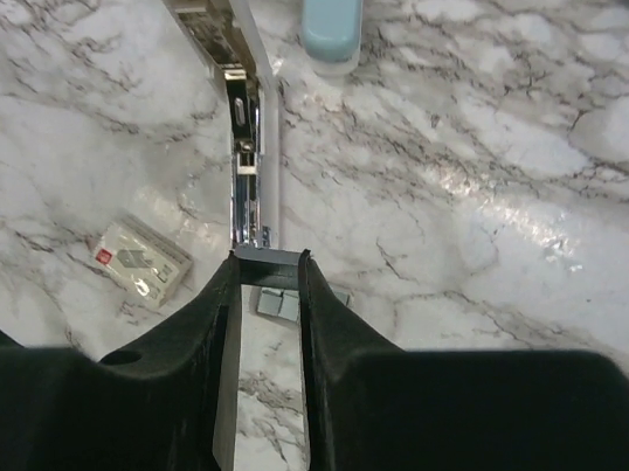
[INFO] end effector to the small cream staple box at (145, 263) axial (centimeters): 7.5
[INFO] sideways move to the small cream staple box (centimeters): left by 8.2
